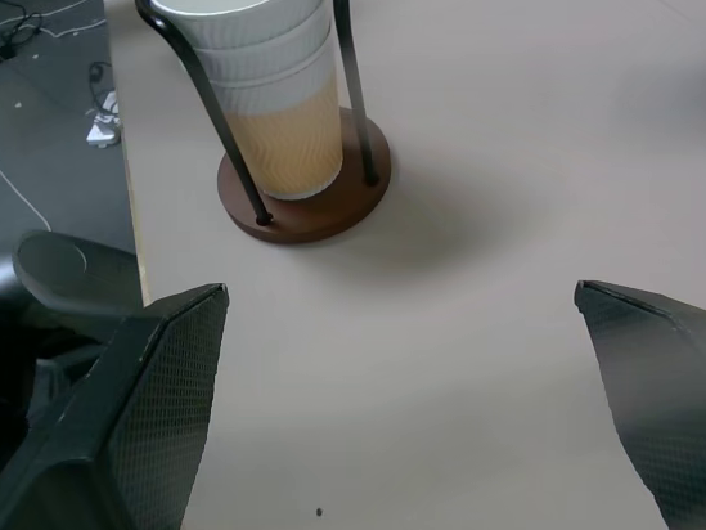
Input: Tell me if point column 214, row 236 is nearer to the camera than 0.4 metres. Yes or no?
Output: Yes
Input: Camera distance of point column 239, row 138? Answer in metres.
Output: Point column 239, row 138 sits about 0.248 metres away.
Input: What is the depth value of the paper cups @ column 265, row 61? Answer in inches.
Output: Approximately 8.2 inches.
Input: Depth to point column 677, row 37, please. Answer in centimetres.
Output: Point column 677, row 37 sits about 31.9 centimetres away.
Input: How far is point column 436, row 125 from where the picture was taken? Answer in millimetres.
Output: Maybe 308 millimetres.
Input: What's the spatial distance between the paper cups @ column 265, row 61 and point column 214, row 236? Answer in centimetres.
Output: About 11.6 centimetres, straight-line.
